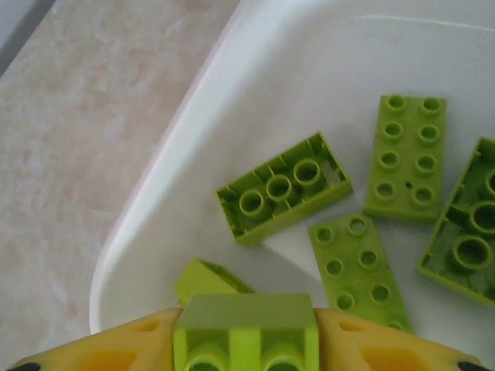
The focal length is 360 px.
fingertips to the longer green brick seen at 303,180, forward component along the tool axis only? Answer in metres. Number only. 0.099
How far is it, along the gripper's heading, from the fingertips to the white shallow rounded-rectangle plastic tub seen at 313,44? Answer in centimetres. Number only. 16.4
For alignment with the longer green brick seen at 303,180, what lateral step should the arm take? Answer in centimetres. 2.9 to the right
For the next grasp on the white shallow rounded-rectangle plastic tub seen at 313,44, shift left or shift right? right
